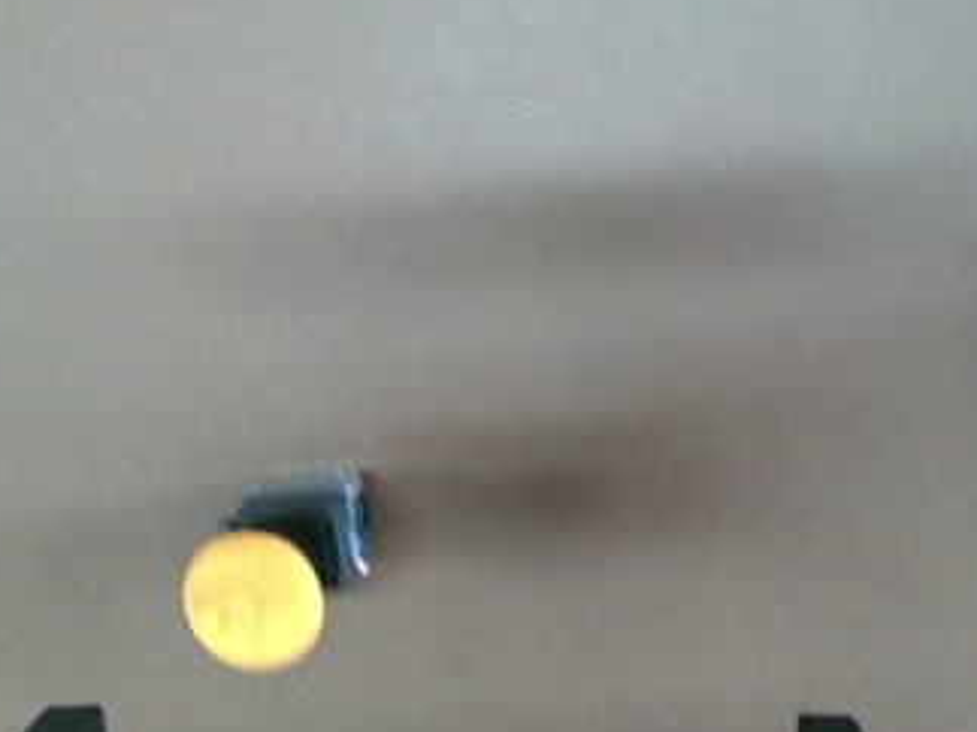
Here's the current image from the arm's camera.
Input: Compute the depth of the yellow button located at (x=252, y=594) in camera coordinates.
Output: About 31.6 centimeters.
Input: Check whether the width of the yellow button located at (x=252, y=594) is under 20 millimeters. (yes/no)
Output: No.
